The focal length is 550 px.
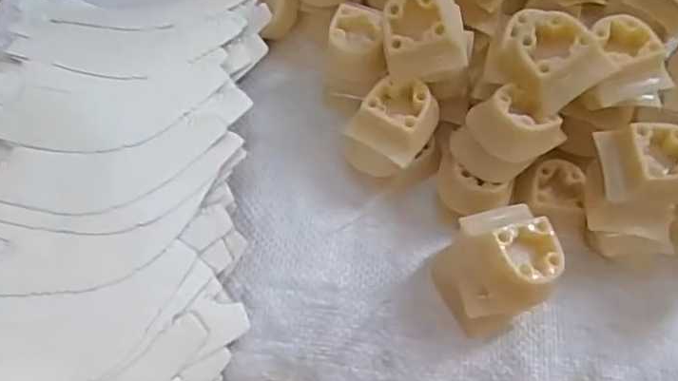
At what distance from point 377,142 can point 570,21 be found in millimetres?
106

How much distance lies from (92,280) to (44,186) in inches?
2.11

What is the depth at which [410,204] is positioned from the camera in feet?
0.99

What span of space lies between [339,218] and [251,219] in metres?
0.05

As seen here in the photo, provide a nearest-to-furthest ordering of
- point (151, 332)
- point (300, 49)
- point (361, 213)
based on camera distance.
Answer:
point (151, 332), point (361, 213), point (300, 49)

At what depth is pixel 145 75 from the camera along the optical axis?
0.951 ft

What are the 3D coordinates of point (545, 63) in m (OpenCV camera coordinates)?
(0.096, -0.059, 0.257)

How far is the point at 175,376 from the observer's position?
0.790 feet

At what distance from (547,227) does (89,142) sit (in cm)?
22.0

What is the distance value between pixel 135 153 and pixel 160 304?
7.7cm

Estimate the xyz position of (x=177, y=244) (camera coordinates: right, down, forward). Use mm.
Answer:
(-76, 25, 260)

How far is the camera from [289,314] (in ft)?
0.87

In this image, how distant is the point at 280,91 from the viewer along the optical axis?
332 mm

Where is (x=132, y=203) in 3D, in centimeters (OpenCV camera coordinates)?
(-9.8, 0.6, 26.3)

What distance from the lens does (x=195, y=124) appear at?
0.28 m

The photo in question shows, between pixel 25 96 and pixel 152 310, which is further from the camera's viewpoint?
pixel 25 96

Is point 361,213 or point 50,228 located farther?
point 361,213

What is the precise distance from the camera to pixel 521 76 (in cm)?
27.5

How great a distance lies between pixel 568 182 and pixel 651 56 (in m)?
0.07

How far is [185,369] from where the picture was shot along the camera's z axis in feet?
0.80

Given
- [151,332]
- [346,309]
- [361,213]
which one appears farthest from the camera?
[361,213]

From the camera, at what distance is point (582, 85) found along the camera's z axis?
0.26 meters
